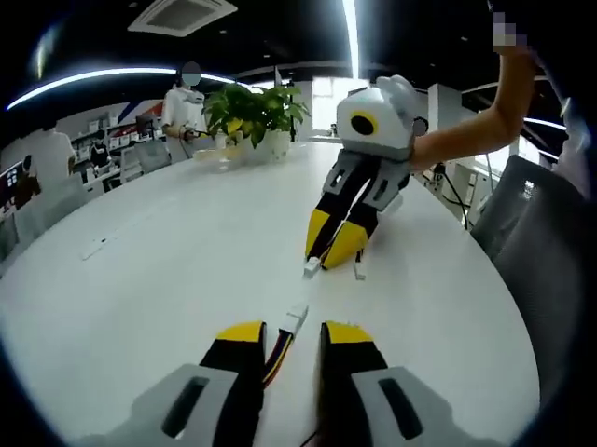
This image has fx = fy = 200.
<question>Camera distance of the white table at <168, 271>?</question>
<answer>roughly 17.1 centimetres</answer>
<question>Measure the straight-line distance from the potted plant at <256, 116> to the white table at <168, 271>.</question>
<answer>roughly 55.8 centimetres</answer>
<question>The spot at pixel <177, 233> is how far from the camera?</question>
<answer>roughly 23.8 centimetres</answer>
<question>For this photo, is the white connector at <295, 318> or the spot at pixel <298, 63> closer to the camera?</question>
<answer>the white connector at <295, 318></answer>
